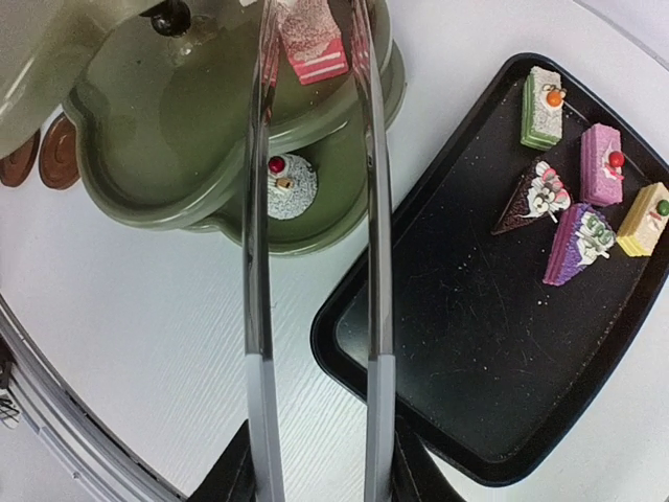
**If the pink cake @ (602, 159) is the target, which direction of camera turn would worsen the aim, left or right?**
left

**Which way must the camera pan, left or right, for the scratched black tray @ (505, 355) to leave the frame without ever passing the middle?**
left

